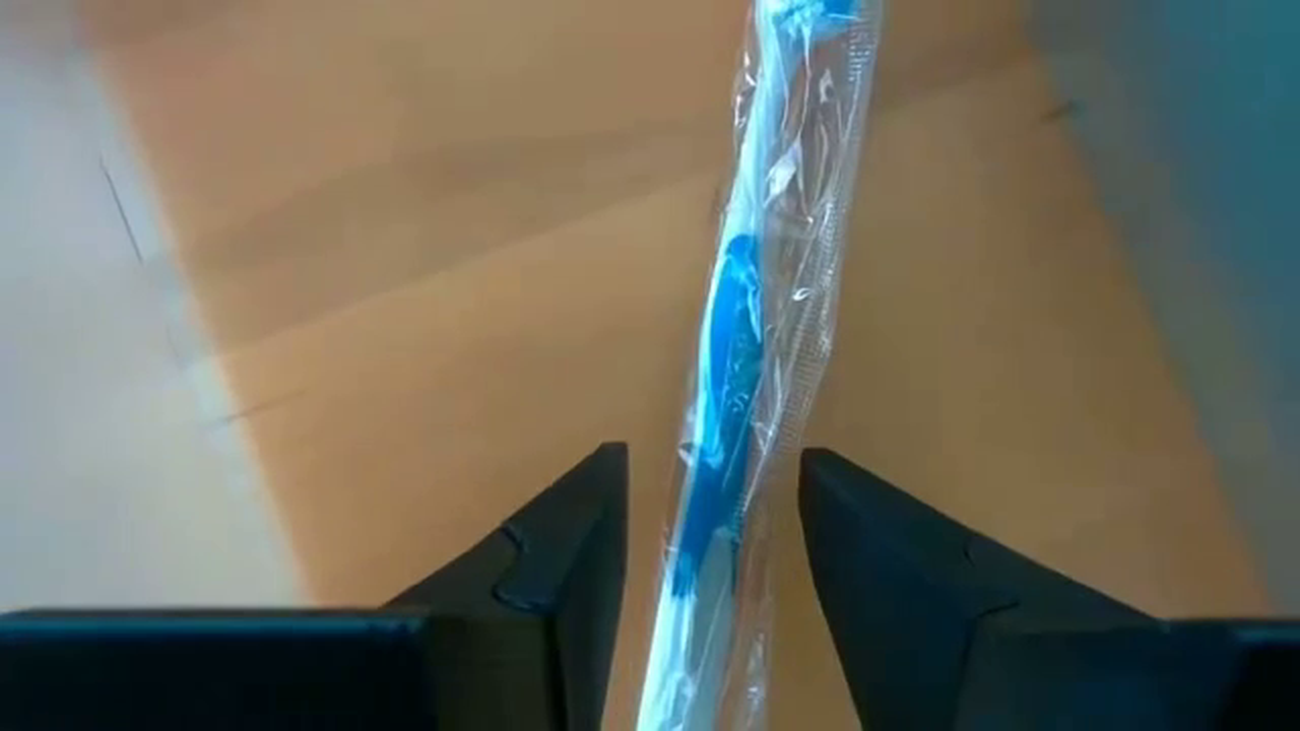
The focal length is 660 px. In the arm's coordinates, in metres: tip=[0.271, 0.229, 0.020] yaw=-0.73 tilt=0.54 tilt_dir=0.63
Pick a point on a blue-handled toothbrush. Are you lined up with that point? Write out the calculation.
Blue-handled toothbrush: pixel (726, 366)
Going straight down, the gripper lands at: (706, 486)
Gap right in the picture ~ 0.004 m
Gap up in the picture ~ 0.021 m
Picture right, in the arm's axes = (cos(yaw), sin(yaw)) = (cos(-0.73), sin(-0.73)) = (0.745, -0.667)
Picture up, in the arm's axes = (-sin(yaw), cos(yaw)) = (0.667, 0.745)
Move = gap right * picture right + gap up * picture up = 0.004 * (0.745, -0.667) + 0.021 * (0.667, 0.745) = (0.017, 0.013) m
New position = tip + move = (0.271, 0.229) + (0.017, 0.013) = (0.288, 0.242) m
Distance to move = sqrt(0.017**2 + 0.013**2) = 0.021 m
Lined up (within 0.02 m)? 0.021 >= 0.02, so no
